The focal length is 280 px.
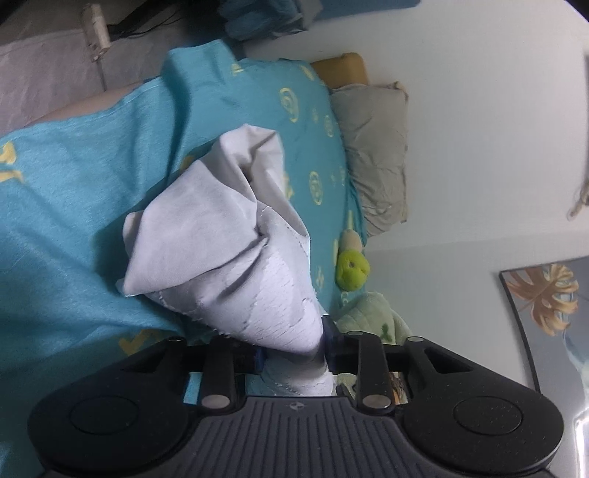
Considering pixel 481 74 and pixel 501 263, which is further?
pixel 501 263

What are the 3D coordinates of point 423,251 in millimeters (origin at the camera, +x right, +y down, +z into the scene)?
(736, -31, 1484)

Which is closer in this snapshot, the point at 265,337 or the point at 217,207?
the point at 265,337

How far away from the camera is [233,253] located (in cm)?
11.3

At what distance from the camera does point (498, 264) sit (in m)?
1.21

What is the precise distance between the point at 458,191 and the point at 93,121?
1.52 metres

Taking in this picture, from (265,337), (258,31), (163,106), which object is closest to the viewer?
(265,337)

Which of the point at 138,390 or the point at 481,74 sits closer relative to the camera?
the point at 138,390

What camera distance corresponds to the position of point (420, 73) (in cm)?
92.2

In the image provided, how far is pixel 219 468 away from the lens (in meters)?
0.04

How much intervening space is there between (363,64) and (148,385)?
4.095 ft

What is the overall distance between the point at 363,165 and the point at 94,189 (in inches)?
41.28

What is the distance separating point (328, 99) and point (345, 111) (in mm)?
88

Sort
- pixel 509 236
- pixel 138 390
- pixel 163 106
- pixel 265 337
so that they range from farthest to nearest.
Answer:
pixel 509 236 → pixel 163 106 → pixel 265 337 → pixel 138 390

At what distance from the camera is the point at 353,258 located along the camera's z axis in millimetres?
761

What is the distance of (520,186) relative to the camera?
3.673 ft

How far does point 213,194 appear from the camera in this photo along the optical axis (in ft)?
0.42

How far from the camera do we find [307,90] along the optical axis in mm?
623

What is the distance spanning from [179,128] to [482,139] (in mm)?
1398

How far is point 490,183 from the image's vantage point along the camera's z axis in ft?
3.83

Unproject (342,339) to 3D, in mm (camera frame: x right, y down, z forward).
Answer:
(18, 33, 107)

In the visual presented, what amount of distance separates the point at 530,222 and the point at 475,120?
77.1 cm

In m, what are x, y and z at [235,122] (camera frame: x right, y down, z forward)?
(-0.070, -0.148, 0.273)
